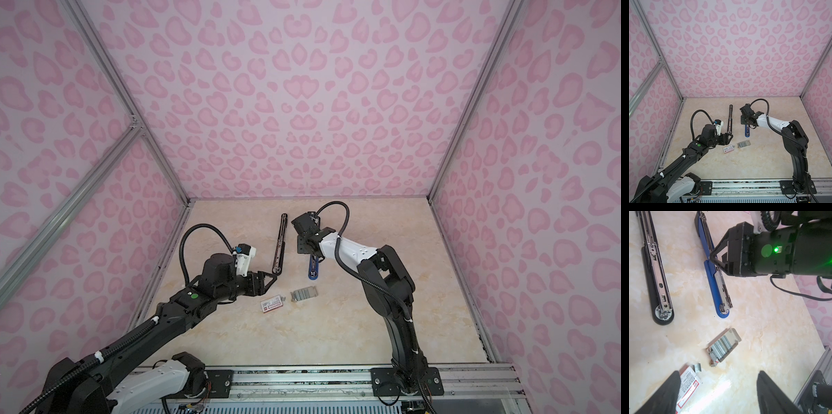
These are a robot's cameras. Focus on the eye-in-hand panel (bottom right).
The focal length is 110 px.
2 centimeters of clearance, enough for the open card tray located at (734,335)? No
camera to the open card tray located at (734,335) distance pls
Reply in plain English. From where the picture was taken, the open card tray located at (734,335) is about 29.2 centimeters away.
